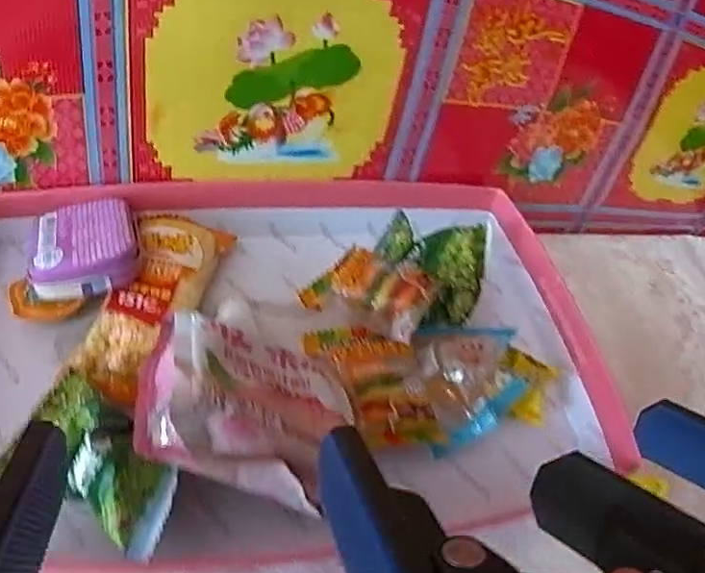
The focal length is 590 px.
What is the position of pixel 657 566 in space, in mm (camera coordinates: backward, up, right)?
(-94, -52, 63)

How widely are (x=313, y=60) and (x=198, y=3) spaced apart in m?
0.06

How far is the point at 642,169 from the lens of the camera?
35.7 cm

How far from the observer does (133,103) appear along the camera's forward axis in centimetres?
23.2

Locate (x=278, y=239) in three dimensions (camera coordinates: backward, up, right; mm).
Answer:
(-300, 24, -38)

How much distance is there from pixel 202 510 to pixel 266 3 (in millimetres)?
199

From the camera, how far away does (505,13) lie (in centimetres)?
25.1

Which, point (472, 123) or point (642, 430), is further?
point (472, 123)

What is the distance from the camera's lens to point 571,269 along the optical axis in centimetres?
35.1

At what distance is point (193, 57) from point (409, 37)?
0.10 m

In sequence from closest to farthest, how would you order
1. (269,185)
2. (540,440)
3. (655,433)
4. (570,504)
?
1. (570,504)
2. (655,433)
3. (540,440)
4. (269,185)

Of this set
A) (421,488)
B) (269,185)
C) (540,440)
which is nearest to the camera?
(421,488)

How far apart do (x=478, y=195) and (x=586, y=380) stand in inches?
4.63

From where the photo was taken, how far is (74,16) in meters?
0.19

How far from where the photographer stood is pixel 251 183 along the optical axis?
280 millimetres

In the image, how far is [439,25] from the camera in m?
0.25

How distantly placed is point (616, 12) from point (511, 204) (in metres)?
0.12

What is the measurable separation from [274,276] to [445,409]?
10.6 centimetres

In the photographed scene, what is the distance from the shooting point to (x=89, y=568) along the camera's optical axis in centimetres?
16.8

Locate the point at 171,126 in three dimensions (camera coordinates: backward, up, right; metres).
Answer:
(-0.246, 0.072, -0.078)

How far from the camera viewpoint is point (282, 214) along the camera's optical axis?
29.7 centimetres

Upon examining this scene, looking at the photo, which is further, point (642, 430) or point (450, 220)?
point (450, 220)

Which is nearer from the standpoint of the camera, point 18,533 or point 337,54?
point 18,533
